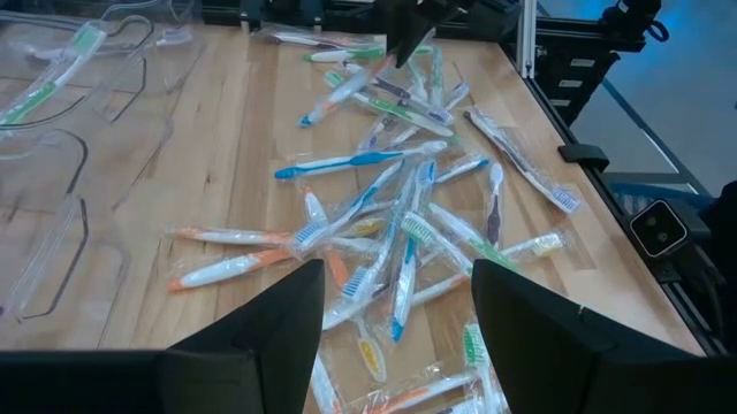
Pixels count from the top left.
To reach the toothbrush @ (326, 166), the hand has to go left.
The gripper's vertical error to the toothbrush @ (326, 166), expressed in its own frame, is 1.3 inches down.
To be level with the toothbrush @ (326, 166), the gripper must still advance 11.1 inches.
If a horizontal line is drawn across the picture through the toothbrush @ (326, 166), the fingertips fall below it.
